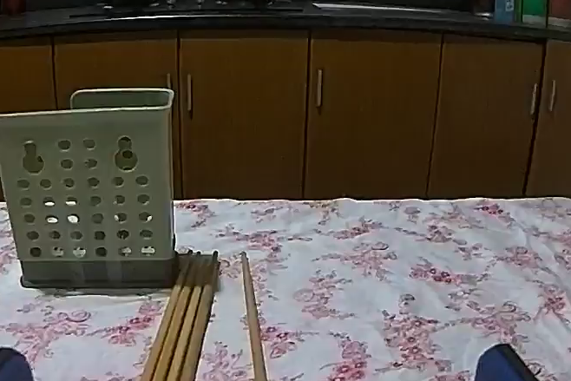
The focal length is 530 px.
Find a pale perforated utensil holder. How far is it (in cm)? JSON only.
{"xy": [84, 174], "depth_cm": 36.5}
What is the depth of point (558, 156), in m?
1.673
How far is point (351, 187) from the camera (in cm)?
167.8
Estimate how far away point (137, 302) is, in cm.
38.8
